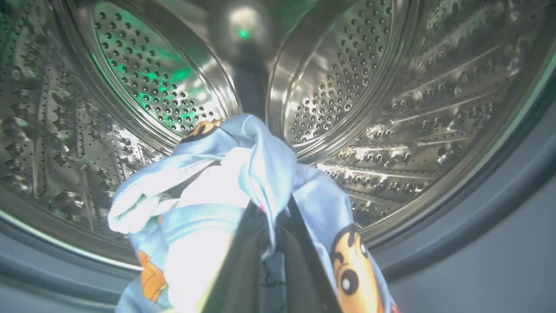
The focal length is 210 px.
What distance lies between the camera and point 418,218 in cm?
14.4

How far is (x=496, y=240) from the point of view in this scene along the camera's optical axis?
98 mm

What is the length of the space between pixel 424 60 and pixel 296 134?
227mm

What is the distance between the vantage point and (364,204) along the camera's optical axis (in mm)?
301

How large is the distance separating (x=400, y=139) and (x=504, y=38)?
14.8cm

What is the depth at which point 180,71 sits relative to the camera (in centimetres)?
34.2

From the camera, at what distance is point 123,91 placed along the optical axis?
0.35m

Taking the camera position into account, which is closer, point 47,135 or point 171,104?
point 47,135

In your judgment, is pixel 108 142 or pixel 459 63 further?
pixel 108 142

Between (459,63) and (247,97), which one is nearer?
(459,63)

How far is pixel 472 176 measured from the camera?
12.0cm

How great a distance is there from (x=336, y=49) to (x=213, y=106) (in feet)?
0.74

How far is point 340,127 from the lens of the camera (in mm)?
408

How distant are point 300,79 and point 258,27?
0.333ft

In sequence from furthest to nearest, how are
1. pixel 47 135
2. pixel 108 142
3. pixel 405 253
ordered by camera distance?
pixel 108 142
pixel 47 135
pixel 405 253

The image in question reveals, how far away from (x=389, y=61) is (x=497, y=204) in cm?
32.2

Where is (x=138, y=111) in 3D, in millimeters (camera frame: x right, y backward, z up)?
(-243, -367, 96)

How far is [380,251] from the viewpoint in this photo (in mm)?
154

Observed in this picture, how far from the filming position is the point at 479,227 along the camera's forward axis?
4.26 inches

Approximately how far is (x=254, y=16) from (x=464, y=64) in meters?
0.27

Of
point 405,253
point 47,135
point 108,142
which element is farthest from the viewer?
point 108,142

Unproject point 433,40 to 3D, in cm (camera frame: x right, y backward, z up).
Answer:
(20.8, -27.7, 16.8)

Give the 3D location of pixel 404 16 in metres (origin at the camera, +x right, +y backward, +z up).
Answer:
(0.189, -0.312, 0.226)
